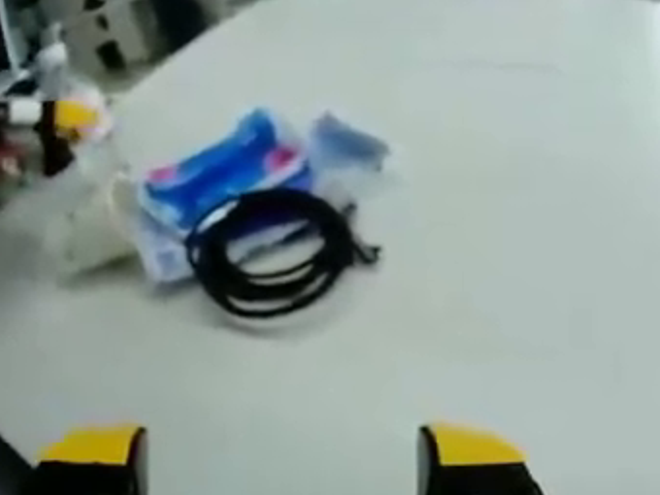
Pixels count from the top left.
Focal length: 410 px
Query: Is the point at (226, 334) further away from the camera than the point at (387, 222)? Write 1 for yes and 0 for no.
Result: 0
Query: How far does the point at (383, 389) lie from the point of view of this shot? Roughly is fine.
Result: It's 207 millimeters away.
Query: camera to the point at (65, 307) longer than camera to the point at (398, 18)? Write 1 for yes and 0 for no.
Result: 0
Query: Give me the depth of the point at (311, 379). Roughly is fine.
Result: Maybe 218 millimeters.
Query: distance from camera to the point at (86, 249)? Roughly is fine.
Result: Estimated at 321 millimeters.
Query: distance the point at (383, 389) and the point at (387, 222)
Roughly is fine.
Result: Best guess: 128 millimeters.
